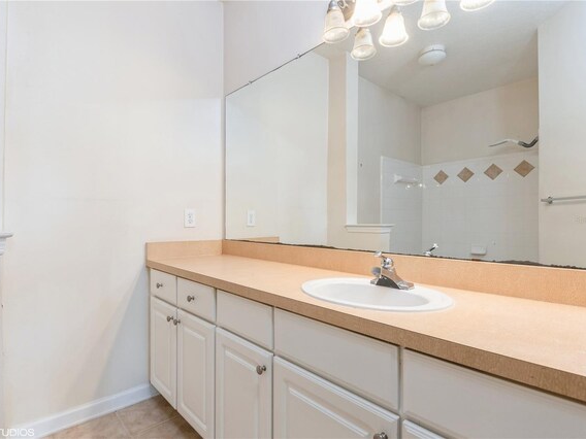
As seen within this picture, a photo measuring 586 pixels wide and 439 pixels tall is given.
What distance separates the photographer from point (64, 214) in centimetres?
154

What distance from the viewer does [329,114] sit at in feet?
5.65

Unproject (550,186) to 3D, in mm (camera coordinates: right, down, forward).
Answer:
(794, -104, 982)

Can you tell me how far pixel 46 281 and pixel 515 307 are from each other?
195cm

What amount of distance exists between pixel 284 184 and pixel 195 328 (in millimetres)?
1036

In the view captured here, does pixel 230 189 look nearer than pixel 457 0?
No

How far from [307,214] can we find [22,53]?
5.33 feet

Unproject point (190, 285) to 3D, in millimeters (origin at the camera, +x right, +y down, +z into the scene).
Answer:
(-477, 308, 1405)

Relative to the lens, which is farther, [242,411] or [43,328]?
[43,328]

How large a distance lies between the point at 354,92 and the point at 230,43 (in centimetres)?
112

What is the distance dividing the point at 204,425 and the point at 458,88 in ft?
5.64

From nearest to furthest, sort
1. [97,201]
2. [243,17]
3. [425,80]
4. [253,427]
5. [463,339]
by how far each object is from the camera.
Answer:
[463,339]
[253,427]
[425,80]
[97,201]
[243,17]

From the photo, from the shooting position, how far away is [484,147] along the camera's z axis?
112 cm

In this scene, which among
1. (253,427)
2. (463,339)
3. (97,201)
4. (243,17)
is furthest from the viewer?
(243,17)

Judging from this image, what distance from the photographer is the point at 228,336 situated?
3.88ft

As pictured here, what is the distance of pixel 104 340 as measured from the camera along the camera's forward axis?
1669 millimetres

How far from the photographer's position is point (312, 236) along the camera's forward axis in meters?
1.72

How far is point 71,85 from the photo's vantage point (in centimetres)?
156

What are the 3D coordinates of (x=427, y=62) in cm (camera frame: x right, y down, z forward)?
(56, -65, 130)

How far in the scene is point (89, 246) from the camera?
63.7 inches

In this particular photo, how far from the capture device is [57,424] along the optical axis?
1.50m

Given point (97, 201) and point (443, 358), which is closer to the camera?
point (443, 358)

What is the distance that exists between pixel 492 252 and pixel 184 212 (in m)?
1.66
